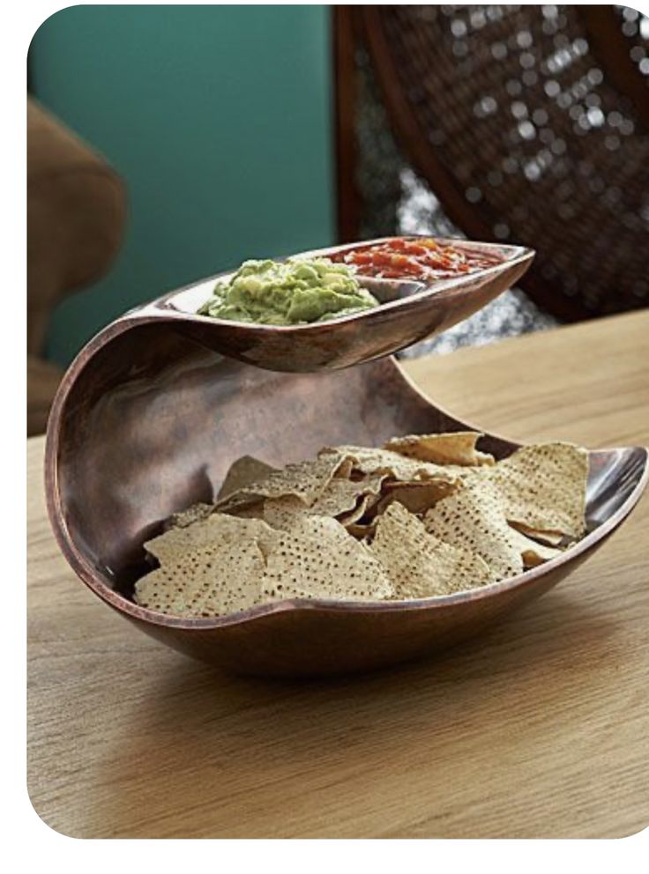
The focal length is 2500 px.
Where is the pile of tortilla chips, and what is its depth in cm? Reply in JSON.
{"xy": [368, 527], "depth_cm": 140.2}
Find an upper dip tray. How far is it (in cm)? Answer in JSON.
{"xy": [355, 329], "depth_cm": 131.3}
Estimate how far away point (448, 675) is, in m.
1.401
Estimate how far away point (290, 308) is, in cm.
133.3
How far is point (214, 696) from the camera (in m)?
1.393
